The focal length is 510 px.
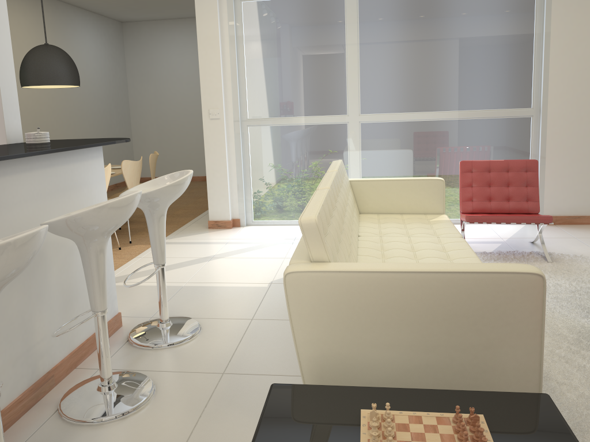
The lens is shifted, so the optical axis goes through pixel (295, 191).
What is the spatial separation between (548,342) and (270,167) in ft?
12.3

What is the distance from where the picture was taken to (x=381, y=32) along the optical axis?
18.3ft

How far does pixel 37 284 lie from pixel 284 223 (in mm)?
3746

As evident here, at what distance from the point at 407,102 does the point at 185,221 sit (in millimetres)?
3113

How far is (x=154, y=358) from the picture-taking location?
9.42 ft

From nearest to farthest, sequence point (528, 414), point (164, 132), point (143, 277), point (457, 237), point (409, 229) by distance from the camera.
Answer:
point (528, 414) → point (457, 237) → point (409, 229) → point (143, 277) → point (164, 132)

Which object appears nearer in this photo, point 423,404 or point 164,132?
point 423,404

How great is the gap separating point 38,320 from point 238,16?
4.21 meters

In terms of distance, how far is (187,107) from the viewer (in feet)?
33.3

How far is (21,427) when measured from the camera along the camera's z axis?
2276mm

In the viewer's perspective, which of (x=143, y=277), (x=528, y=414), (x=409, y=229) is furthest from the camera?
(x=143, y=277)

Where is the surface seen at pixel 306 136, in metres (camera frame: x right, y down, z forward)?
(0.13, -0.63, 5.88)

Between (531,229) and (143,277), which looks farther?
(531,229)

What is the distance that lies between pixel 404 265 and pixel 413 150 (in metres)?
3.96

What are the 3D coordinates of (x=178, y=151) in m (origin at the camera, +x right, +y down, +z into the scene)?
(-2.35, -0.80, 10.33)

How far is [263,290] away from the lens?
3901 millimetres

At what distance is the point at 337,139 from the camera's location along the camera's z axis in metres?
5.84

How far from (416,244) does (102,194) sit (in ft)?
6.65

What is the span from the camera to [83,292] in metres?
2.91

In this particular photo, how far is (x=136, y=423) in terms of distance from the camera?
2.28 meters

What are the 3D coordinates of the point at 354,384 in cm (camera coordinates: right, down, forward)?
(24, 77, 202)

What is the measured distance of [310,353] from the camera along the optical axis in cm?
202

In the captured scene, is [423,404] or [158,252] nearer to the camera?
[423,404]
